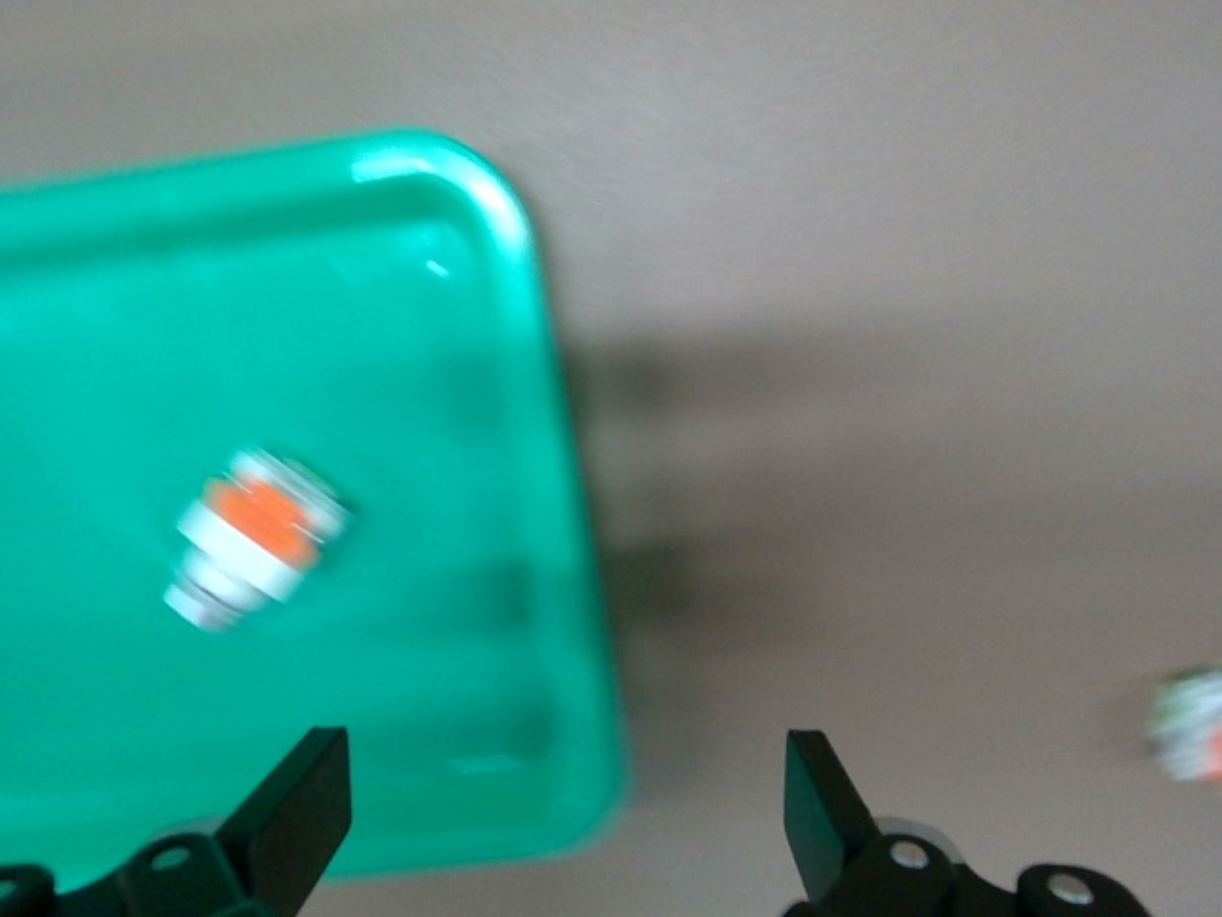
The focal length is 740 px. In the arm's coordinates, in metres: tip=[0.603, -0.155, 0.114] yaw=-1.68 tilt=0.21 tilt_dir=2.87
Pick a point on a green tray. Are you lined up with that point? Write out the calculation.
Green tray: pixel (329, 304)
Going straight down, the gripper lands at: (597, 559)
Offset right in the picture ≈ -0.094 m
Offset up in the picture ≈ 0.088 m
Picture right, in the arm's axes = (cos(yaw), sin(yaw)) = (cos(-1.68), sin(-1.68)) = (-0.109, -0.994)
Picture up, in the arm's axes = (-sin(yaw), cos(yaw)) = (0.994, -0.109)
Move = offset right × picture right + offset up × picture up = -0.094 × (-0.109, -0.994) + 0.088 × (0.994, -0.109) = (0.098, 0.084) m
Target = tip + move = (0.603, -0.155) + (0.098, 0.084) = (0.701, -0.071) m
Length of the move = √(0.098² + 0.084²) = 0.129 m
Lined up (within 0.02 m)? 0.129 ≥ 0.02, so no
